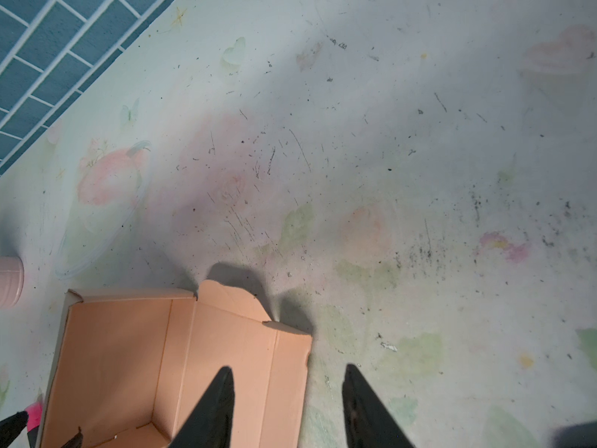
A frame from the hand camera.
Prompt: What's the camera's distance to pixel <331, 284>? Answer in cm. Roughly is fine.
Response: I'd estimate 23 centimetres.

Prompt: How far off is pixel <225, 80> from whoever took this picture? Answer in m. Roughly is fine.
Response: 0.32 metres.

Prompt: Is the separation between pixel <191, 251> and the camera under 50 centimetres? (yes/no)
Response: Yes.

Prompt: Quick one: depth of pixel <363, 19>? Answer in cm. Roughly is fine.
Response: Roughly 26 centimetres from the viewpoint.

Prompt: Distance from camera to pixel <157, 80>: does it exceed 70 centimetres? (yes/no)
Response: No.

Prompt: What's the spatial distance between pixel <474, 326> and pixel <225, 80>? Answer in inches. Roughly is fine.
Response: Close to 14 inches.

